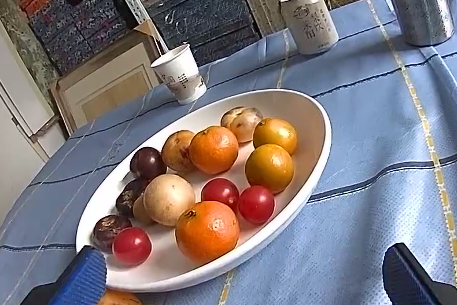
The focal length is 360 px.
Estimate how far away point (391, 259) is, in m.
0.103
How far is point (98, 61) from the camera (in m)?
1.459
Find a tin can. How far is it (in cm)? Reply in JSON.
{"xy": [306, 14], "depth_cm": 46.4}
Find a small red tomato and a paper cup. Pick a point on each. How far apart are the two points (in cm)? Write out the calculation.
Small red tomato: at (258, 202), depth ≈ 24.7 cm
Paper cup: at (177, 69), depth ≈ 55.0 cm
Offset across the image ≈ 20.2 cm
Depth offset = 55.0 - 24.7 = 30.3 cm
Straight-line distance = √(offset across the image² + depth offset²) = √(20.2² + 30.3²) = 36.4 cm
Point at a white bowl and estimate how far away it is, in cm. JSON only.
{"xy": [316, 121], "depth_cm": 29.9}
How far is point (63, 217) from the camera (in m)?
0.447
